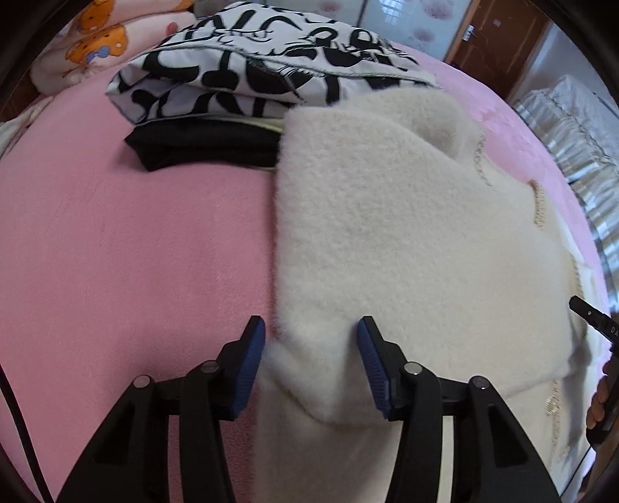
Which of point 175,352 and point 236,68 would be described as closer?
point 175,352

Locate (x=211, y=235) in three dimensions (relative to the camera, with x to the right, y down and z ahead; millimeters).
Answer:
(-58, -16, 135)

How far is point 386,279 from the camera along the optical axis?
0.426ft

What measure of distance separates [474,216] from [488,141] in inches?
10.89

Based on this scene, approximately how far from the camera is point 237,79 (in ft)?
0.424

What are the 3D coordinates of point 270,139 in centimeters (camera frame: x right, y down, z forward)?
(-2.9, -9.6, 16.6)

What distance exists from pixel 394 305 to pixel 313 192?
7.9 cm

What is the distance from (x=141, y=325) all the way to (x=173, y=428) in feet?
0.191

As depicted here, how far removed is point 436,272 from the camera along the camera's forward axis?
0.138 meters

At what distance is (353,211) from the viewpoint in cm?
13.3

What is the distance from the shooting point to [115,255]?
0.382 feet

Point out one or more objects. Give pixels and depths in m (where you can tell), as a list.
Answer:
- black garment (201, 143): 0.159 m
- cream fuzzy garment (406, 232): 0.139 m
- wooden door (499, 47)
- pink bed (135, 252): 0.121 m

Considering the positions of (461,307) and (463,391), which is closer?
(463,391)

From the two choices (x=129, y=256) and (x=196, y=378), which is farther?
(x=129, y=256)

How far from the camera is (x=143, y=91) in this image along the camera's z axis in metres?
0.120

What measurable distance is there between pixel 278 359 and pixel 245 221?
0.084 m

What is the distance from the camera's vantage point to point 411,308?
5.02 inches

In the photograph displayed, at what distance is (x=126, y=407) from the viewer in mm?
48
